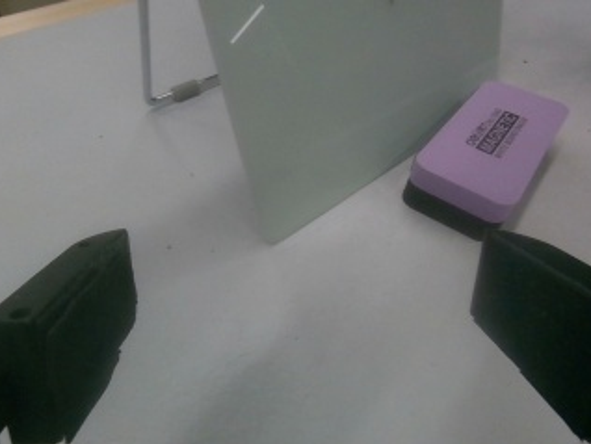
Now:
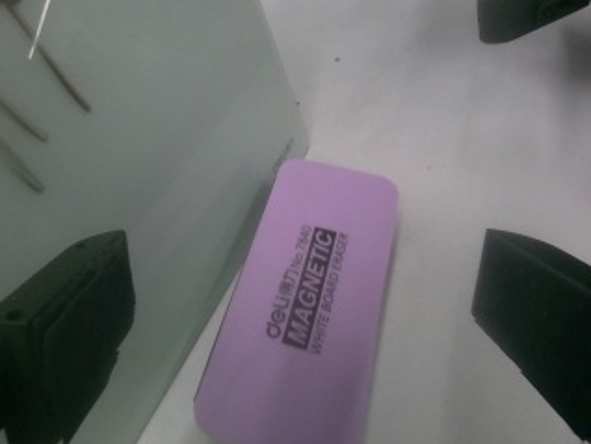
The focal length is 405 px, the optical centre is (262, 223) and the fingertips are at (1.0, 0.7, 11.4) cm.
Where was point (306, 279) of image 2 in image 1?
[495, 129]
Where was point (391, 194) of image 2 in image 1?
[562, 113]
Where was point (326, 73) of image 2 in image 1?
[514, 66]
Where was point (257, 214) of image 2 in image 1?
[456, 108]
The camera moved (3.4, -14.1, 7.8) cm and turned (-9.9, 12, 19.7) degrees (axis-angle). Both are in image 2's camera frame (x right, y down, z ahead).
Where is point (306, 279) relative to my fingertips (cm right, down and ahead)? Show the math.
Same point in image 1: (495, 129)
Lens distortion: small
Corrected for the turn = (495, 129) rotated by (9.9, -12, -19.7) degrees = (351, 4)
Disparity in y = 4 − 279 = -275 px
Pixels from centre = 4 − 223 = -219 px
Depth = (focal length × move down − pixels from centre × move ahead) ÷ disparity = (405 × (-14.1) − (-219) × 7.8) ÷ (-275) = (-5710.5 − (-1708.2)) ÷ (-275) = -4002.3 ÷ (-275) = 14.6 cm
Right of the camera = (x − centre x) × depth ÷ focal length = (306 − 262) × 14.6 ÷ 405 = 1.6 cm
Down from the camera = (y − centre y) × depth ÷ focal length = (279 − 223) × 14.6 ÷ 405 = 2.0 cm
From the fingertips = (right, down, depth) − fingertips = (1.6, 2.0, 14.6) − (1.0, 0.7, 11.4) = (0.6, 1.3, 3.2) cm
Between the fingers? no
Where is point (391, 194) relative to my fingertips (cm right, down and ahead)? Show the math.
Same point in image 1: (562, 113)
Lens distortion: small
Corrected for the turn = (562, 113) rotated by (9.9, -12, -19.7) degrees = (404, -28)
Disparity in y = -28 − 194 = -222 px
Pixels from centre = -28 − 223 = -251 px
Depth = (focal length × move down − pixels from centre × move ahead) ÷ disparity = (405 × (-14.1) − (-251) × 7.8) ÷ (-222) = (-5710.5 − (-1957.8)) ÷ (-222) = -3752.7 ÷ (-222) = 16.9 cm
Right of the camera = (x − centre x) × depth ÷ focal length = (391 − 262) × 16.9 ÷ 405 = 5.4 cm
Down from the camera = (y − centre y) × depth ÷ focal length = (194 − 223) × 16.9 ÷ 405 = -1.2 cm
From the fingertips = (right, down, depth) − fingertips = (5.4, -1.2, 16.9) − (1.0, 0.7, 11.4) = (4.4, -1.9, 5.5) cm
Between the fingers? no
